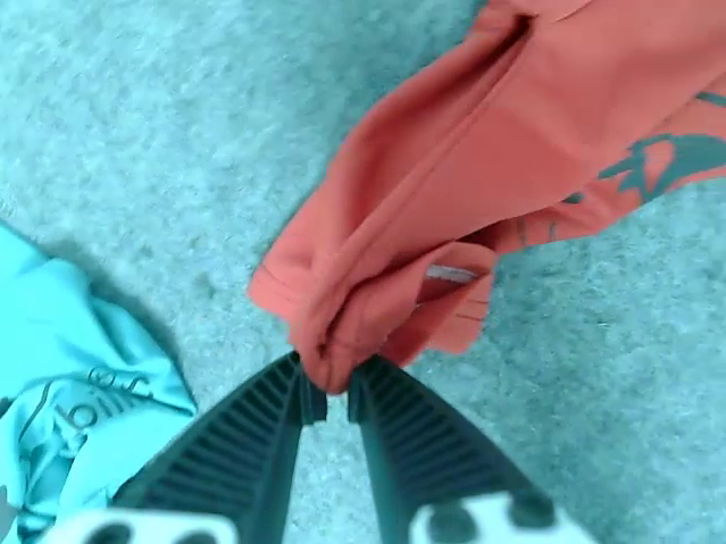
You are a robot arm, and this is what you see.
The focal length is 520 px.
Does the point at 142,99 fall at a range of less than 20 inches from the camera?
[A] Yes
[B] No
[A]

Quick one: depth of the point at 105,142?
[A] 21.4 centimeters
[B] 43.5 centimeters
[A]

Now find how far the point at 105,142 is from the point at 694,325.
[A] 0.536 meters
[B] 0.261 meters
[B]

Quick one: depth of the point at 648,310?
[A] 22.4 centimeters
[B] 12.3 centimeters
[A]

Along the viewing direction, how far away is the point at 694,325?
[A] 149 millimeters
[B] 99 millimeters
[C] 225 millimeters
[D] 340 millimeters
[C]

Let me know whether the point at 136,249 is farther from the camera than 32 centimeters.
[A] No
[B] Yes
[A]

